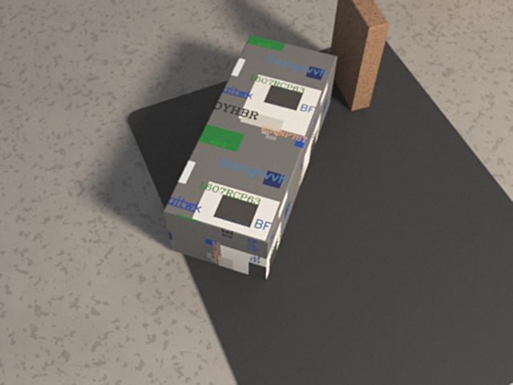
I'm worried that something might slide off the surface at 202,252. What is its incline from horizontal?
90°.
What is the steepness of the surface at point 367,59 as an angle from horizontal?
90°.
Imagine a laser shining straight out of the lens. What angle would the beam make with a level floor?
58°.
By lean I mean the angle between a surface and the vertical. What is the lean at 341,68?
0°.
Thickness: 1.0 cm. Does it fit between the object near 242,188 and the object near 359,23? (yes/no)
Yes.
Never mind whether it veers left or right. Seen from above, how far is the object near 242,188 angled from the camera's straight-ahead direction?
18°.
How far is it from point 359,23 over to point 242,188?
16.2 cm.
